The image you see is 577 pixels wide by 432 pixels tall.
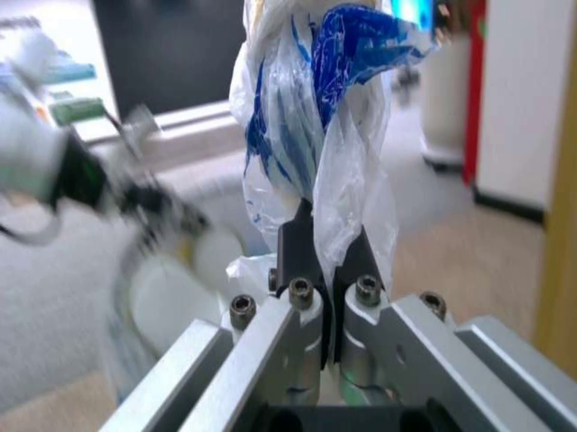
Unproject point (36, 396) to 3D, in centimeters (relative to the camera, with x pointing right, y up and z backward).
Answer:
(-61.4, -32.8, -69.7)

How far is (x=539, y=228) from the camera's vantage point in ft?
2.981

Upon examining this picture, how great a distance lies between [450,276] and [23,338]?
1275mm

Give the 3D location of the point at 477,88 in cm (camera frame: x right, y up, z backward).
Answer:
(75.6, 38.8, -117.8)

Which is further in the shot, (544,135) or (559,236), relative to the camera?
(544,135)

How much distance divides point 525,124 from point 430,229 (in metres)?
0.370

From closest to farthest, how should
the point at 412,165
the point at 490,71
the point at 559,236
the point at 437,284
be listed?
the point at 559,236
the point at 437,284
the point at 490,71
the point at 412,165

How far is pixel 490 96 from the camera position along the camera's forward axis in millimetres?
989

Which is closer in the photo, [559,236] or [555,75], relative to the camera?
[559,236]

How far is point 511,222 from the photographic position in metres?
0.999

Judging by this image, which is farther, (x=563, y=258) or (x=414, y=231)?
(x=414, y=231)

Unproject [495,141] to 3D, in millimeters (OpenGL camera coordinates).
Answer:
(701, 191, -996)

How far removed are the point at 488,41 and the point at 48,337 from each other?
1.570 metres

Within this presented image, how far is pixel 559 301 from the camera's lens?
13.64 inches

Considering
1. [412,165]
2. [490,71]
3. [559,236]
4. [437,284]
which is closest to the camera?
[559,236]

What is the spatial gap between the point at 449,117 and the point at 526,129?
473 millimetres

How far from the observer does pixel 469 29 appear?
131.5 cm

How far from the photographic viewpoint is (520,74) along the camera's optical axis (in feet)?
2.922

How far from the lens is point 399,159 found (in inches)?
74.53

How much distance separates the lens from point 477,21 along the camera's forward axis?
1.123m

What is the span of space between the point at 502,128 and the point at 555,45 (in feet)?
0.707

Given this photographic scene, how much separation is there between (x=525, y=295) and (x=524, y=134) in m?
0.426

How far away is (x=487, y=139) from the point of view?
1026mm
